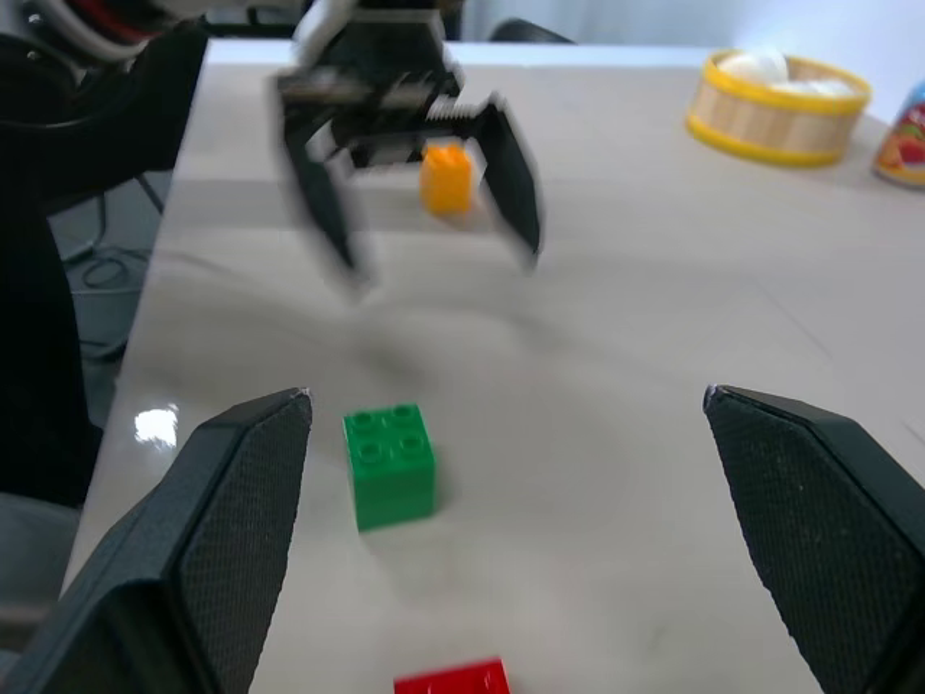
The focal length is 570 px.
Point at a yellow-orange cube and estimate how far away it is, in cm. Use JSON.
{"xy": [448, 165], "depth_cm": 38.3}
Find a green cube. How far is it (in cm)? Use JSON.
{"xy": [393, 463], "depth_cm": 20.5}
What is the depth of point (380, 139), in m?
0.26
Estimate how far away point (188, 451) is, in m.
0.07
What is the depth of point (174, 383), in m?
0.27
